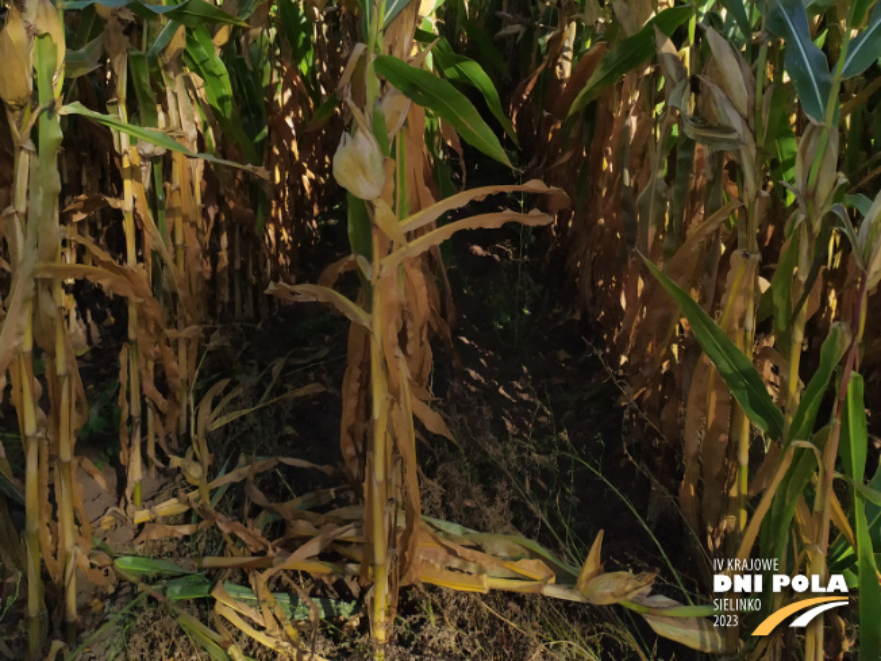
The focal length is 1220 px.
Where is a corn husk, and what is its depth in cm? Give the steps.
Pixel: (360, 165)
Opposite edges: (356, 130), (368, 199)
Size in pixels = √((368 − 356)² + (199 − 130)²) = 70 px
Real size ≈ 13.1 cm
Depth = focal length × real size / size in pixels = 1220 × 13.1 / 70 = 228.3 cm
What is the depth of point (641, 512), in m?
3.13
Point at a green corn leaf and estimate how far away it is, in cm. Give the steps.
Pixel: (153, 137)
Opposite edges: (64, 107), (266, 177)
Size in pixels = √((266 − 64)² + (177 − 107)²) = 214 px
Real size ≈ 44.9 cm
Depth = focal length × real size / size in pixels = 1220 × 44.9 / 214 = 256.0 cm
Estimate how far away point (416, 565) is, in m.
2.67
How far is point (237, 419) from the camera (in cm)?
345.3
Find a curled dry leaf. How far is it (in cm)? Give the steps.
Pixel: (683, 626)
Opposite edges: (633, 599), (728, 650)
Size in pixels = √((728 − 633)² + (650 − 599)²) = 108 px
Real size ≈ 23.3 cm
Depth = focal length × real size / size in pixels = 1220 × 23.3 / 108 = 263.2 cm
